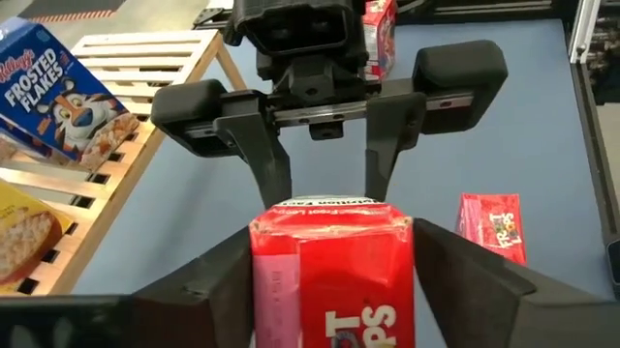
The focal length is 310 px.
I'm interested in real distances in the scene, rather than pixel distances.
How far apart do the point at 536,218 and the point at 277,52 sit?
0.360 metres

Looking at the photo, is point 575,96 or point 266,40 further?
point 575,96

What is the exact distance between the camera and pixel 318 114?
0.585 ft

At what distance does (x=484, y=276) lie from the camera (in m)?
0.066

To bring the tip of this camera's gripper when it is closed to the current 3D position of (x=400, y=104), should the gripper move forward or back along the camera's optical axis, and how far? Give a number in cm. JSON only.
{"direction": "forward", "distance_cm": 3.9}

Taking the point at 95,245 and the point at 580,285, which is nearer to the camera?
the point at 95,245

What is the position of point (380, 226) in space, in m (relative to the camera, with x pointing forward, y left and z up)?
(0.078, -0.017, -0.012)

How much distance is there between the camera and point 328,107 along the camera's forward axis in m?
0.176

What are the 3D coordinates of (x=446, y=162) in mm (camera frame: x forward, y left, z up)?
(423, -180, 19)

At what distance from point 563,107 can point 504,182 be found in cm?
15.0

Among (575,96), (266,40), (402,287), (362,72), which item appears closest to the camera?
(402,287)

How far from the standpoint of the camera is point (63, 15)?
2.951 meters

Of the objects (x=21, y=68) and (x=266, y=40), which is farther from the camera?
(x=21, y=68)

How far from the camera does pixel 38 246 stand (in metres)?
0.265

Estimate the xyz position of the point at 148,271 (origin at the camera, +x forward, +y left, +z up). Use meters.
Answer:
(0.436, 0.230, -0.132)

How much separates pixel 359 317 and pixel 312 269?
17 millimetres

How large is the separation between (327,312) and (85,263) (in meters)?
0.295

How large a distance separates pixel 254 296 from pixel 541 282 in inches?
2.58

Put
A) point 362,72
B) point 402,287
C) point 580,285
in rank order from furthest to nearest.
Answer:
1. point 580,285
2. point 362,72
3. point 402,287

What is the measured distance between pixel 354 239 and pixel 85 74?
320mm

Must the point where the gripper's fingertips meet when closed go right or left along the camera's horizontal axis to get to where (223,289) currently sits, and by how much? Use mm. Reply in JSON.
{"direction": "left", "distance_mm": 29}

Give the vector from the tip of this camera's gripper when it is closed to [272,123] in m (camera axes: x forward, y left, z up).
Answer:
(0.069, 0.033, 0.050)

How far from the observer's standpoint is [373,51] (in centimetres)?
45.9

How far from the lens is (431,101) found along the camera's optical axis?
16.2 centimetres

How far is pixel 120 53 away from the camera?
437 mm

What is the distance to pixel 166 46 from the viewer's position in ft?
1.374

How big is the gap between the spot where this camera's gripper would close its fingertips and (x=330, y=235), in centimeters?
3.4
